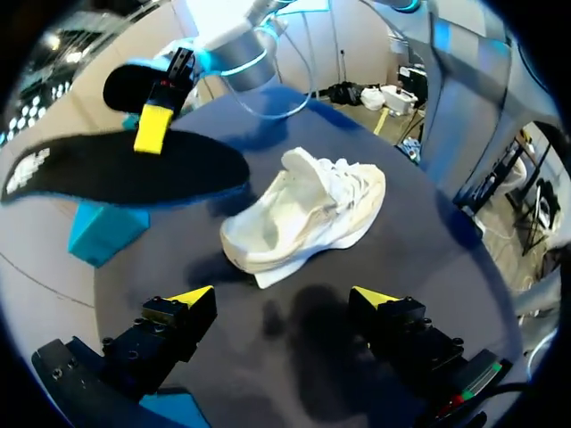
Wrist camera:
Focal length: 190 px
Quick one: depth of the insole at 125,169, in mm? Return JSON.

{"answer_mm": 87}

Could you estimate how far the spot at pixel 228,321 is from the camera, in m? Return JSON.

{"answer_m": 0.263}

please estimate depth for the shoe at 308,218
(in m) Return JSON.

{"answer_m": 0.208}

